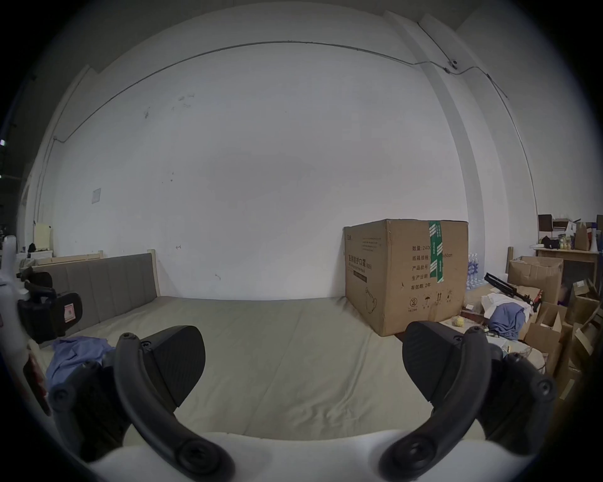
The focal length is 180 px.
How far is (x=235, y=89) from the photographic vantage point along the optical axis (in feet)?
3.869

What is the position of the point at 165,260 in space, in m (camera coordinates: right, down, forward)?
(-1.102, 0.157, 1.177)

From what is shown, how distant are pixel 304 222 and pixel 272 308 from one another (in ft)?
2.025

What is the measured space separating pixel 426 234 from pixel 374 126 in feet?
3.723

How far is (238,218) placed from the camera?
1215mm

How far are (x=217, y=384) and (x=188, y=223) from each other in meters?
1.160

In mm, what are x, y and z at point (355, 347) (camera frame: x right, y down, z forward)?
(208, 410, 589)

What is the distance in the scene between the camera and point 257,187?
121.8 cm

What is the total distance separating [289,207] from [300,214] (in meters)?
0.094

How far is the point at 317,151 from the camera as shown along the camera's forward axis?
4.055ft

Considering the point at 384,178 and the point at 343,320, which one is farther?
the point at 384,178

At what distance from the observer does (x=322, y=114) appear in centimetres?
122.8

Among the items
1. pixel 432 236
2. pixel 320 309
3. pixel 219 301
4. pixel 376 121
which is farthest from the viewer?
pixel 376 121

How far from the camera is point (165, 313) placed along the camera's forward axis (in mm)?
820

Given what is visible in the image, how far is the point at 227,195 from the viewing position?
1206mm

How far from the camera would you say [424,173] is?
128.0cm

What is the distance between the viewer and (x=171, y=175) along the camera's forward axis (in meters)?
1.169

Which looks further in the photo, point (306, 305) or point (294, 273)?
point (294, 273)

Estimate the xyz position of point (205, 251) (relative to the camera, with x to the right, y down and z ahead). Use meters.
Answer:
(-0.709, 0.078, 1.202)

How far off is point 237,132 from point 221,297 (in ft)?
4.228

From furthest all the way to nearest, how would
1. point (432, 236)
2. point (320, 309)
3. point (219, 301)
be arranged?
1. point (219, 301)
2. point (320, 309)
3. point (432, 236)

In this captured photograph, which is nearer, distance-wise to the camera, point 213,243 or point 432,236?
point 432,236

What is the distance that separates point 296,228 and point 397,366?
1.009 m
